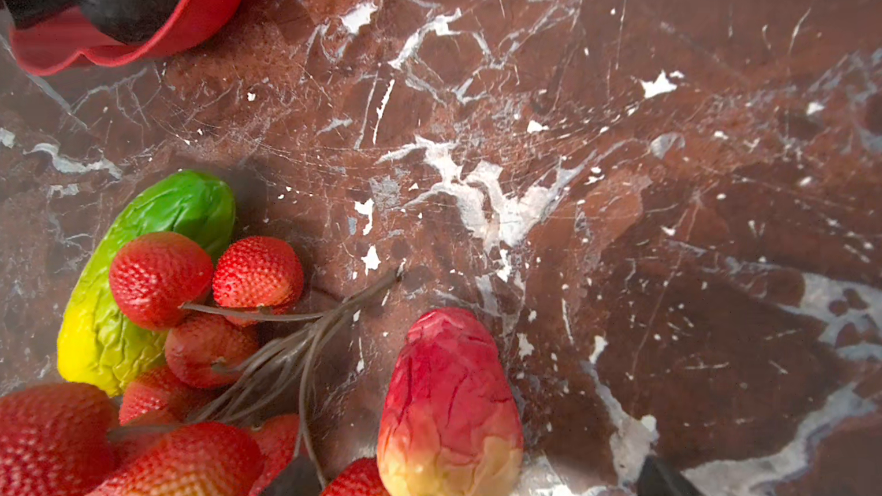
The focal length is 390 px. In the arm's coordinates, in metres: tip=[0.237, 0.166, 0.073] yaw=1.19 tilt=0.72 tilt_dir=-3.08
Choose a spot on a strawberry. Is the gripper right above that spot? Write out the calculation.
Strawberry: pixel (162, 269)
Where the gripper would land: (502, 441)
Error right in the picture: about -0.138 m
Error up in the picture: about 0.055 m
Picture right, in the arm's axes = (cos(yaw), sin(yaw)) = (cos(1.19), sin(1.19)) = (0.372, 0.928)
Picture up, in the arm's axes = (-sin(yaw), cos(yaw)) = (-0.928, 0.372)
Move = error right * picture right + error up * picture up = -0.138 * (0.372, 0.928) + 0.055 * (-0.928, 0.372) = (-0.102, -0.108) m
Target = tip + move = (0.237, 0.166) + (-0.102, -0.108) = (0.135, 0.058) m
Length of the move = sqrt((-0.102)^2 + (-0.108)^2) = 0.149 m
Lined up (within 0.02 m)? 0.149 >= 0.02, so no
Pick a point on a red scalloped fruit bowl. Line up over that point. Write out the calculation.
Red scalloped fruit bowl: pixel (47, 45)
Where the gripper would land: (502, 441)
Error right in the picture: about -0.271 m
Error up in the picture: about 0.188 m
Picture right, in the arm's axes = (cos(yaw), sin(yaw)) = (cos(1.19), sin(1.19)) = (0.372, 0.928)
Picture up, in the arm's axes = (-sin(yaw), cos(yaw)) = (-0.928, 0.372)
Move = error right * picture right + error up * picture up = -0.271 * (0.372, 0.928) + 0.188 * (-0.928, 0.372) = (-0.275, -0.182) m
Target = tip + move = (0.237, 0.166) + (-0.275, -0.182) = (-0.038, -0.016) m
Length of the move = sqrt((-0.275)^2 + (-0.182)^2) = 0.330 m
Lined up before the move (within 0.02 m)? 0.330 >= 0.02, so no
